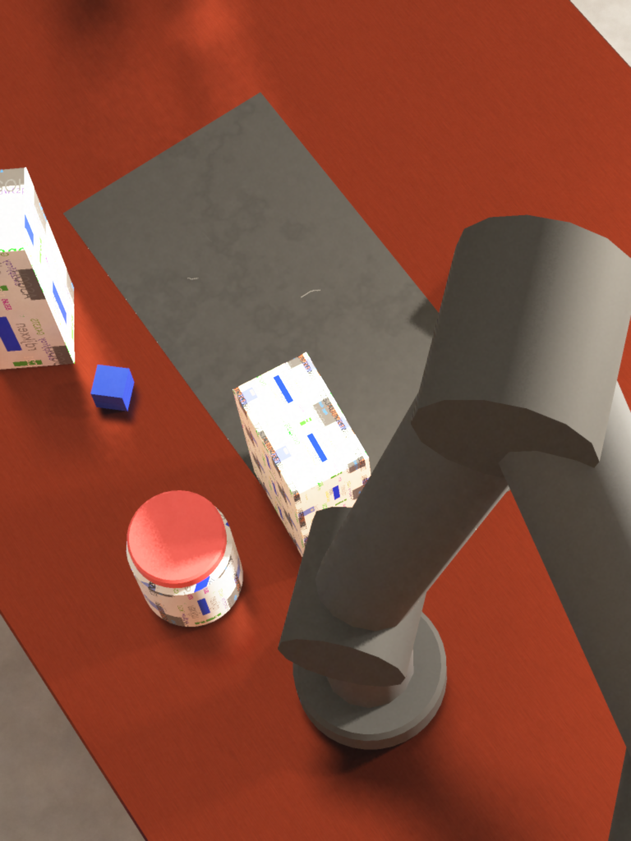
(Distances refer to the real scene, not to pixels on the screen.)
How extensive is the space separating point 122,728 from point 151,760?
0.035m

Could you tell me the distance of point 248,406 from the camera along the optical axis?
1477 mm

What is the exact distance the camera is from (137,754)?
60.99 inches

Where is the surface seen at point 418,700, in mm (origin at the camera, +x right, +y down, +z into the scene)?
(79, 214, 1514)

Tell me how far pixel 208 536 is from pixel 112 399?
0.199 meters

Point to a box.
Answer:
(300, 444)

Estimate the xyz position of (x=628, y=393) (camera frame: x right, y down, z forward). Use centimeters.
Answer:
(26.0, -2.2, 164.2)

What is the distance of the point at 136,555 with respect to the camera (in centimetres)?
150.4

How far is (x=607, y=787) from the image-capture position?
4.961 feet

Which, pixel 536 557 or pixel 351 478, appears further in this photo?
pixel 536 557

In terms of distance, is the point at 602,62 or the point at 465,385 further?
the point at 602,62

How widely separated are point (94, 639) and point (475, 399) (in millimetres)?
756

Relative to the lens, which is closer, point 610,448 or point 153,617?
point 610,448

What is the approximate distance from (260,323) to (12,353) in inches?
8.29

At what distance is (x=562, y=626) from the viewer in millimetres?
1566

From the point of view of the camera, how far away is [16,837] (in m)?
2.228

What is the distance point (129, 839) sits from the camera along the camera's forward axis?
2218mm

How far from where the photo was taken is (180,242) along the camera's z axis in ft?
5.673
